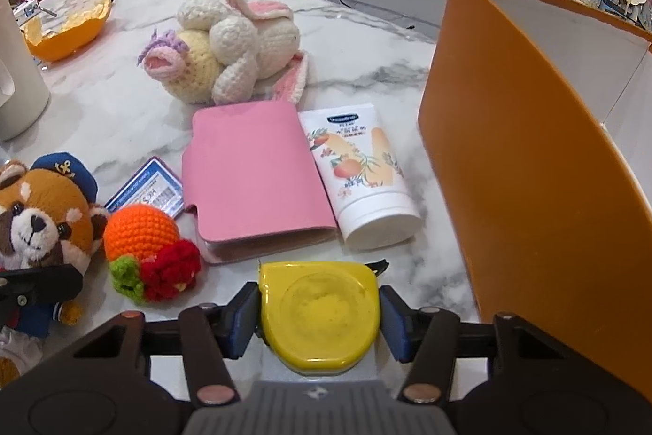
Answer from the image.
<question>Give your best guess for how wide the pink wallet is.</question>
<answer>76 millimeters</answer>
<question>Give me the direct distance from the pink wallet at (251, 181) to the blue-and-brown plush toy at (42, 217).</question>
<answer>113 millimeters</answer>
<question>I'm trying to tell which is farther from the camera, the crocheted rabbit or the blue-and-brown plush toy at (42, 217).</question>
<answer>the crocheted rabbit</answer>
